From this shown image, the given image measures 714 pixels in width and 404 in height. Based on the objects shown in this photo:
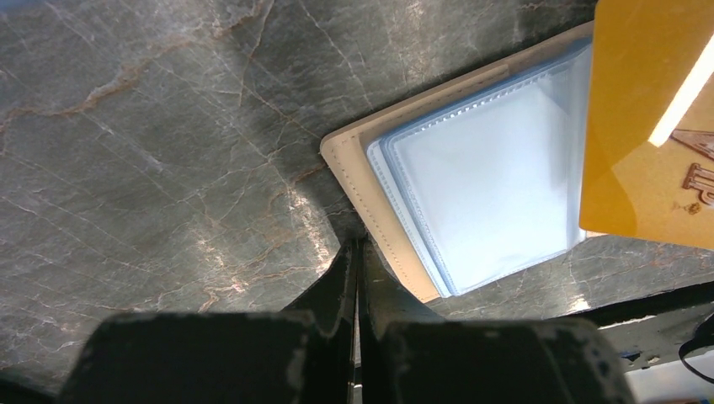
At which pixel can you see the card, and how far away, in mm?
(641, 126), 93 mm

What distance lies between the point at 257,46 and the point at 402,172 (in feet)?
0.180

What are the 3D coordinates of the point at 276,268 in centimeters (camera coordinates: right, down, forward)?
(-3.6, 2.7, 15.3)

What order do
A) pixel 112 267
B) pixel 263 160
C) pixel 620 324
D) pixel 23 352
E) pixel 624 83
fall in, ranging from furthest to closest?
pixel 620 324
pixel 23 352
pixel 112 267
pixel 263 160
pixel 624 83

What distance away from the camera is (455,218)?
0.133 m

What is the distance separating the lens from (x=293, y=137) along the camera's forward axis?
110 millimetres

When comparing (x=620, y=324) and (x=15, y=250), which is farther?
(x=620, y=324)

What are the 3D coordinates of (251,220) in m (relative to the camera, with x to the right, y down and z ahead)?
(-0.040, 0.006, 0.132)

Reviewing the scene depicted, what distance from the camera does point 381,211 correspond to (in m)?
0.129

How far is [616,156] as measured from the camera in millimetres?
102

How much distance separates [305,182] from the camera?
0.403 feet

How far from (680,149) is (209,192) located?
13.5cm

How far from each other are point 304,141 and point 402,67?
1.42 inches

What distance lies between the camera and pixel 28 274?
133 mm

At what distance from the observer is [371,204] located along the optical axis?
5.00 inches

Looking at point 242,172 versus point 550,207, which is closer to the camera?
point 242,172

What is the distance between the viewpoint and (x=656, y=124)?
91 mm

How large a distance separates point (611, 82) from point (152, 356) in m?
0.107
